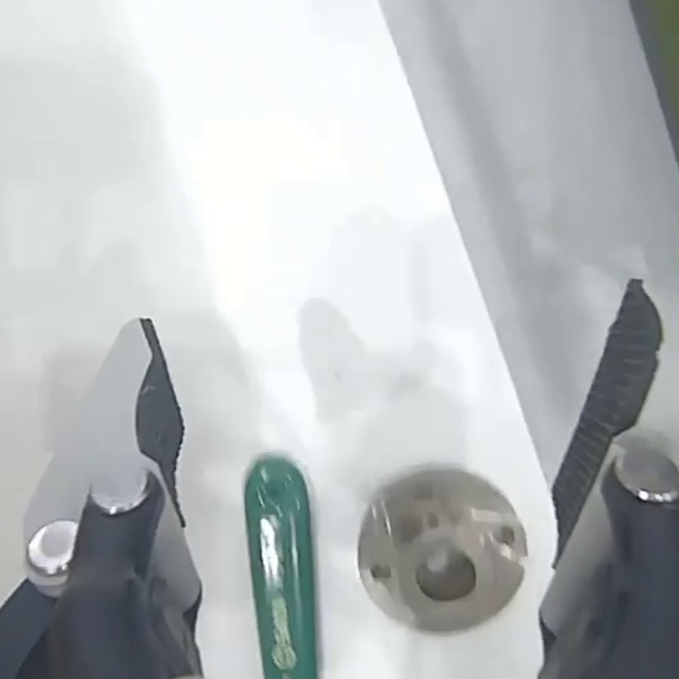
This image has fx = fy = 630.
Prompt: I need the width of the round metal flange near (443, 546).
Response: Roughly 0.055 m

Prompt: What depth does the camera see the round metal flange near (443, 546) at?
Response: Roughly 0.196 m

